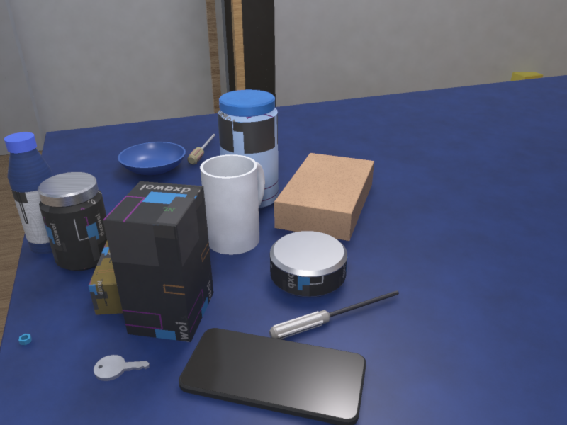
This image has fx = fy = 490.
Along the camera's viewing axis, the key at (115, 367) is 434 millimetres out.
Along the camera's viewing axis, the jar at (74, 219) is 526 millimetres out.
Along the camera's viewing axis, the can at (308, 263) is 515 millimetres out.
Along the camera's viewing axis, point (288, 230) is 638 millimetres out.
